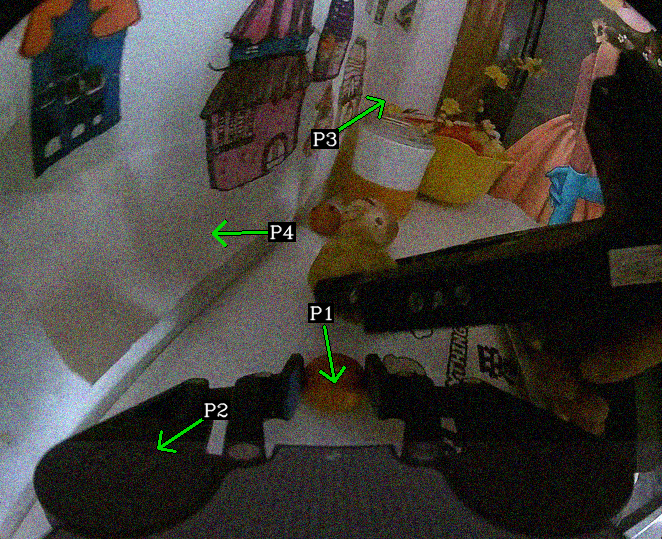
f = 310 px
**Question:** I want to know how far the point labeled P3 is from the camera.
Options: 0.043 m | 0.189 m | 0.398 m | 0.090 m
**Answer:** 0.398 m

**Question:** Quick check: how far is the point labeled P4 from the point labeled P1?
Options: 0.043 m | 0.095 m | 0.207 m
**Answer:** 0.095 m

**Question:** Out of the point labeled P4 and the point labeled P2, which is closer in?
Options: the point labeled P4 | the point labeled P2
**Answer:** the point labeled P2

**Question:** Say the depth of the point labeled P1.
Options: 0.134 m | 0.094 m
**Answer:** 0.134 m

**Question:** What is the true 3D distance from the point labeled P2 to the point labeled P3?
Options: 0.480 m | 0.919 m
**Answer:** 0.480 m

